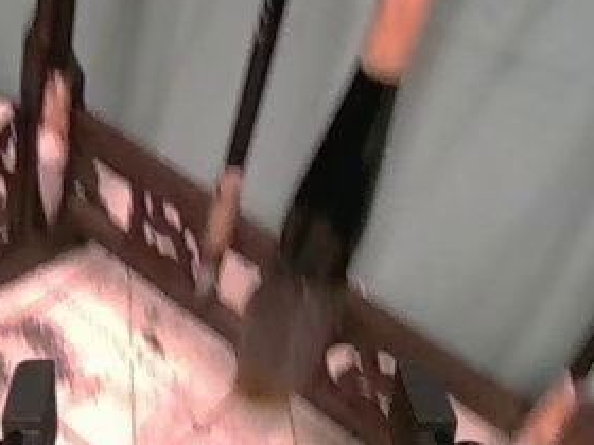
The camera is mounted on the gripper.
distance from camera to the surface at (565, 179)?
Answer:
35.8 cm.
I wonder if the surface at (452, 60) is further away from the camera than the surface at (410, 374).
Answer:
Yes.
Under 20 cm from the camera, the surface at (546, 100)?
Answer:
No.
